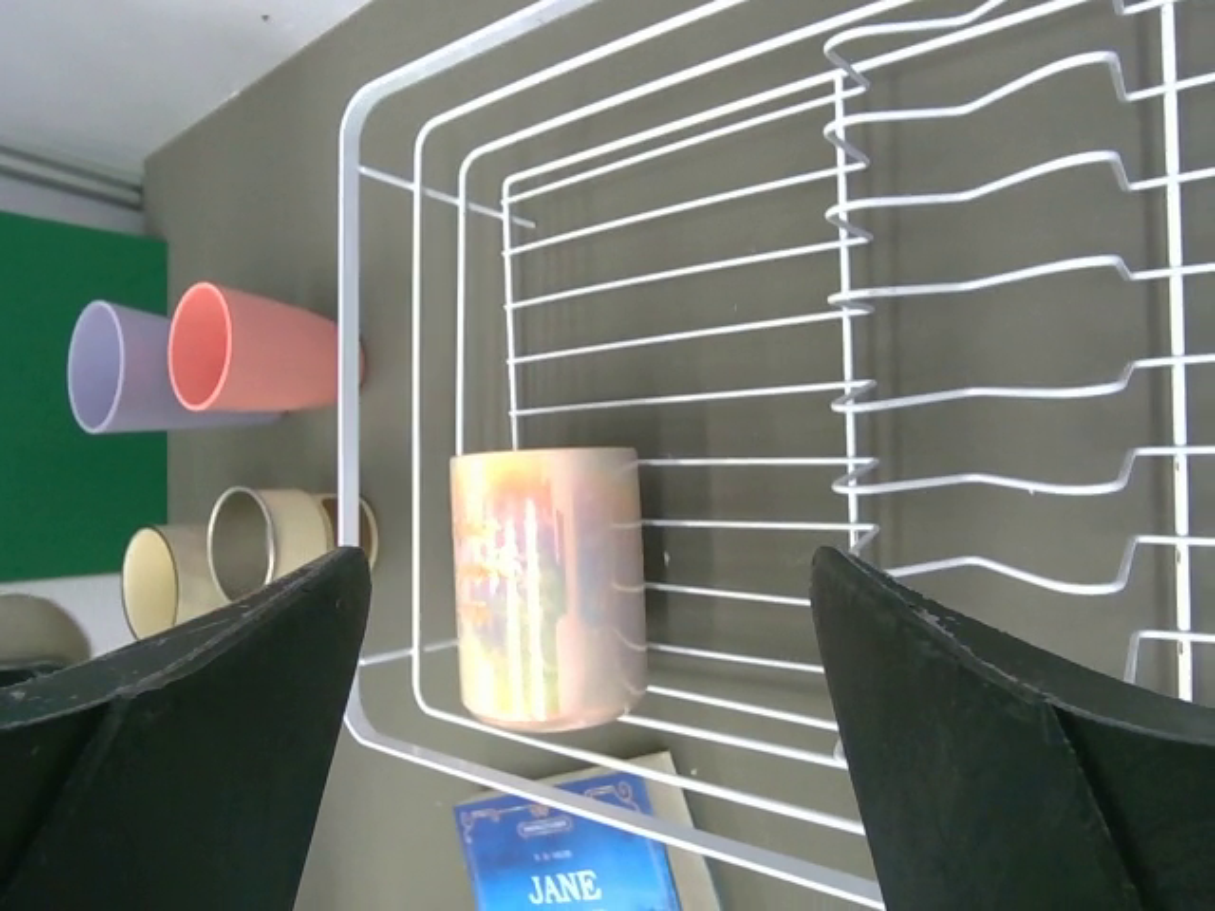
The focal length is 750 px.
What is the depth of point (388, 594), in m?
0.507
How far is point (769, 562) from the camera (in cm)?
34.7
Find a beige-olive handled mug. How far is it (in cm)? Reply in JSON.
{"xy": [171, 589], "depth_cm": 54.1}
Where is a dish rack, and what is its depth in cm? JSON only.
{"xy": [680, 251], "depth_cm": 37.7}
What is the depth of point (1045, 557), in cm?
28.3
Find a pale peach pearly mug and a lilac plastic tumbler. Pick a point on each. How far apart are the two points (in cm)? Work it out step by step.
Pale peach pearly mug: pixel (545, 520), depth ≈ 29.9 cm
Lilac plastic tumbler: pixel (120, 390), depth ≈ 46.7 cm
Offset across the image ≈ 29.2 cm
Depth offset = 46.7 - 29.9 = 16.8 cm
Straight-line distance = √(offset across the image² + depth offset²) = √(29.2² + 16.8²) = 33.7 cm
